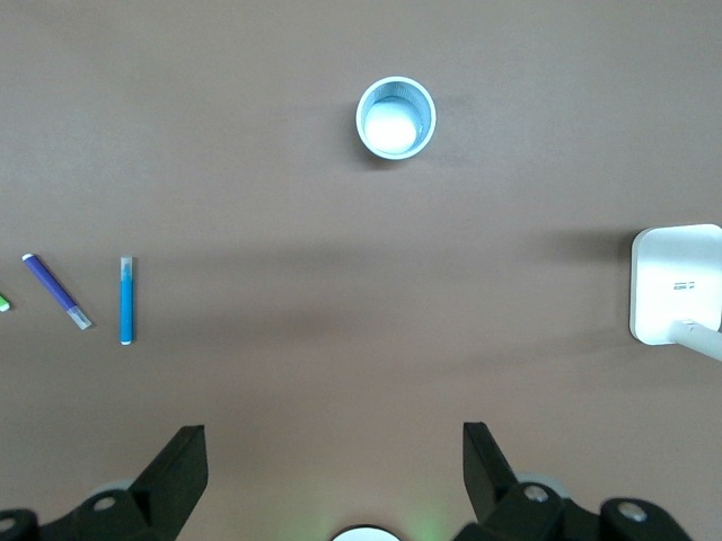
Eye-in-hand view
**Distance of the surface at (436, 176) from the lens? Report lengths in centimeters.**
Approximately 60 centimeters

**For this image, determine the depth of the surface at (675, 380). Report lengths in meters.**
Approximately 0.65 meters

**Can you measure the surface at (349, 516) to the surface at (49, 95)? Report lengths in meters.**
Approximately 0.77 meters

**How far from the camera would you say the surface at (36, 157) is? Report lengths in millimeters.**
Approximately 603 millimeters

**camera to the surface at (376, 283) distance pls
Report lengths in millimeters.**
Approximately 629 millimeters

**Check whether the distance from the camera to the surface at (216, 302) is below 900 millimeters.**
Yes

